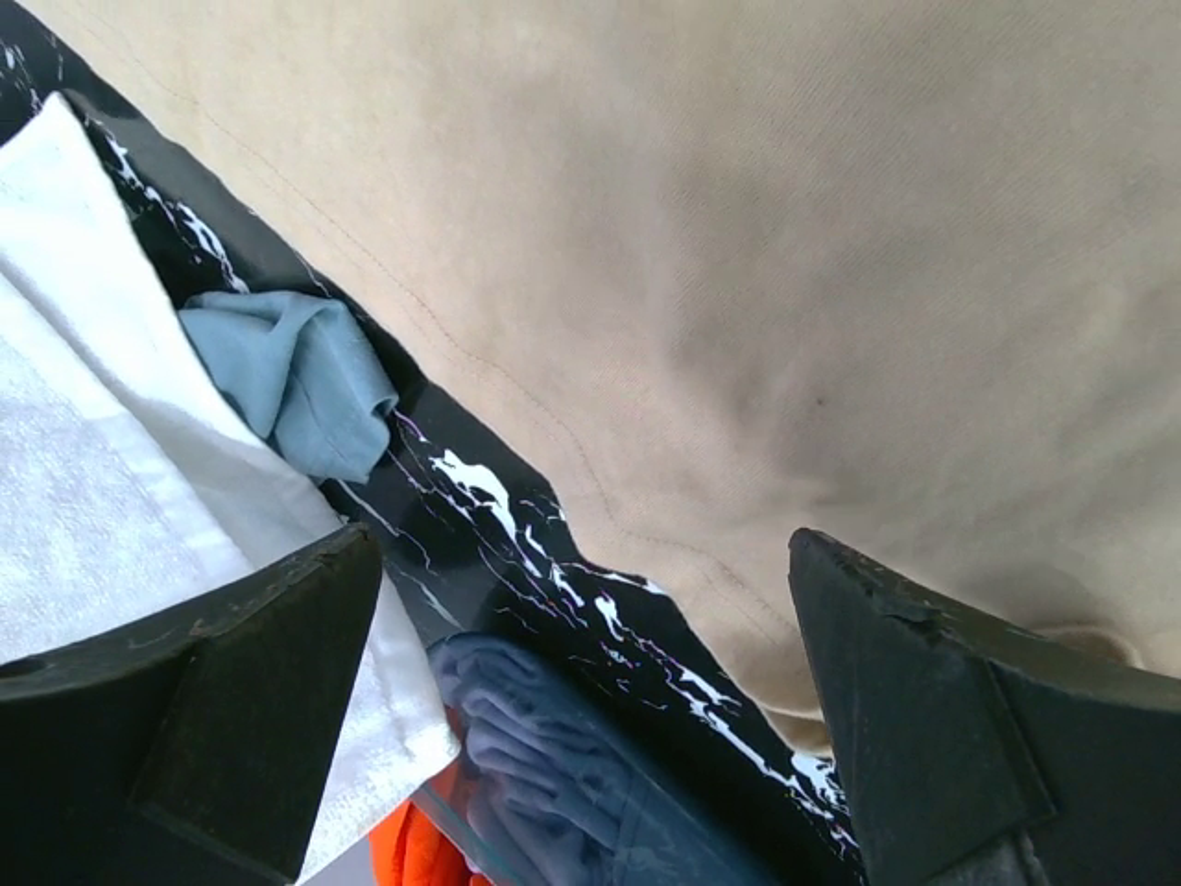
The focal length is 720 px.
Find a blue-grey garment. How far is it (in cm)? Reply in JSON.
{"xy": [288, 359], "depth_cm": 25.9}
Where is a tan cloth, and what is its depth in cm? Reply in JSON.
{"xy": [777, 266], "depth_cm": 12.6}
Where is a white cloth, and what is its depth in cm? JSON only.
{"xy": [71, 257], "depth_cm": 30.1}
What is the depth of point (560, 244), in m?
0.158
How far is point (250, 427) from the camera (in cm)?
30.3
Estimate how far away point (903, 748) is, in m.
0.096
